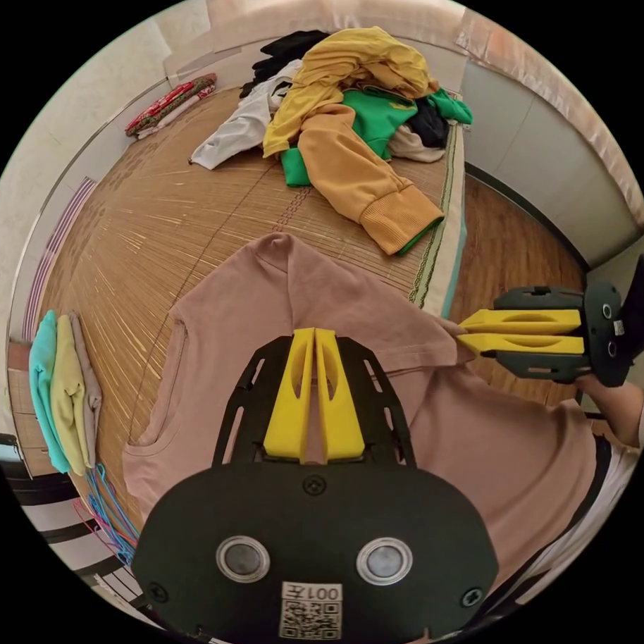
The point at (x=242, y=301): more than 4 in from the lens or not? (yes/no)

Yes.

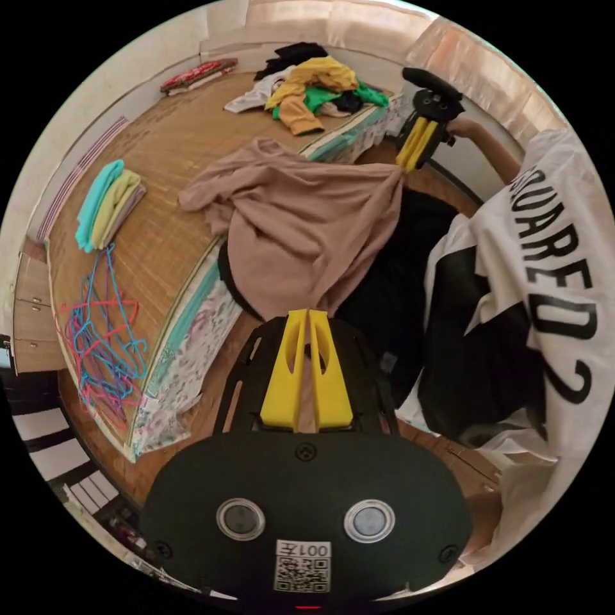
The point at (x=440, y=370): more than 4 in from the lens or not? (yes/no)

Yes.

